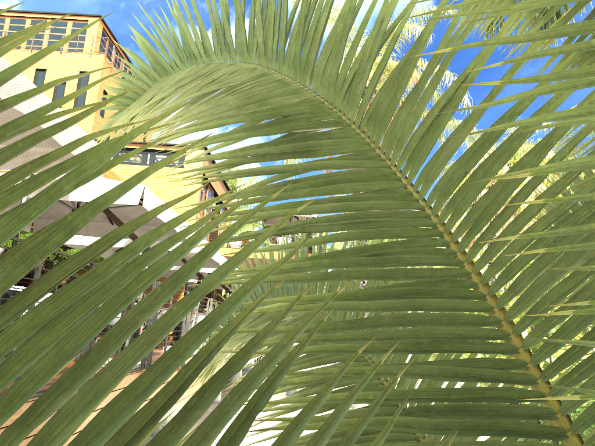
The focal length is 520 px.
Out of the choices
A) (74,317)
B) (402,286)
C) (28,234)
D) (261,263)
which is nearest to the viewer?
(74,317)

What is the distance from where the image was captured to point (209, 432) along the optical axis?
37cm

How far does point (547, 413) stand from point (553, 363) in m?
0.05

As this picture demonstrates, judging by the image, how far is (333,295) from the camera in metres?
0.48

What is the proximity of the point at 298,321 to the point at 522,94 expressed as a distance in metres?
1.09

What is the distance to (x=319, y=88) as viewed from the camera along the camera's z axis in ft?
3.30

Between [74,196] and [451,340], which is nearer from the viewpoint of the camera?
[451,340]

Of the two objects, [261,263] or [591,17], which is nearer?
[591,17]

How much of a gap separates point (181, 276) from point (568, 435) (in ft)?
1.42

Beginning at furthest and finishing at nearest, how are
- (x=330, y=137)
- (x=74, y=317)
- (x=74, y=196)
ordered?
(x=74, y=196), (x=330, y=137), (x=74, y=317)

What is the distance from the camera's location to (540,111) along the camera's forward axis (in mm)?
721

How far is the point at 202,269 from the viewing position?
11.8 metres

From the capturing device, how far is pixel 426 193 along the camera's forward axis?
0.76m

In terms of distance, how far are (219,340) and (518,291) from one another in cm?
38

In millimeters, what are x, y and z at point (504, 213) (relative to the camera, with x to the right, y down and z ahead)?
(268, 1, 667)

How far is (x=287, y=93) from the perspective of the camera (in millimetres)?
1049

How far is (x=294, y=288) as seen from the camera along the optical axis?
167cm

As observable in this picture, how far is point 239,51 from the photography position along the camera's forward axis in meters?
1.32

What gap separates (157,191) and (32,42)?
1691cm

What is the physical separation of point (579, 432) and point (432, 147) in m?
0.41

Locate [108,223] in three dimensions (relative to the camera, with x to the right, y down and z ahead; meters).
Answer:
(-2.76, 0.15, 7.55)

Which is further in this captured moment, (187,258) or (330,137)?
(187,258)

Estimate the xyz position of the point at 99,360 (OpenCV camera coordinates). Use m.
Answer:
(-0.14, 0.11, 0.38)
